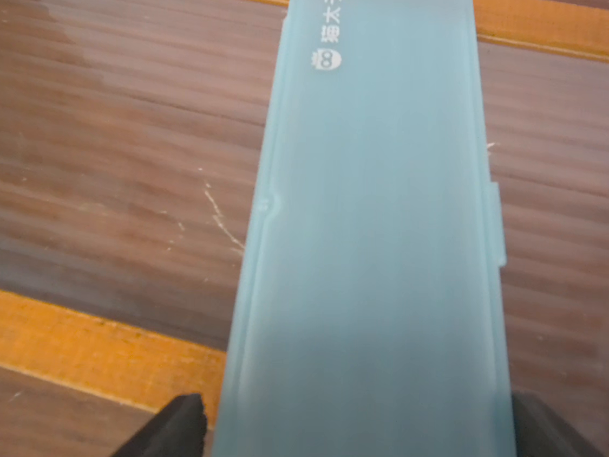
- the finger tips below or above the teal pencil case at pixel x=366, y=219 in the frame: below
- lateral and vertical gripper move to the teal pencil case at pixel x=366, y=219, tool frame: right by 1 centimetre, then up by 3 centimetres
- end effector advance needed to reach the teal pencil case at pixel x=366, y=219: 4 centimetres
